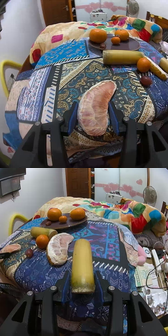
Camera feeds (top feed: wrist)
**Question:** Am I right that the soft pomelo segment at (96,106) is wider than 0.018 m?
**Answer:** Yes.

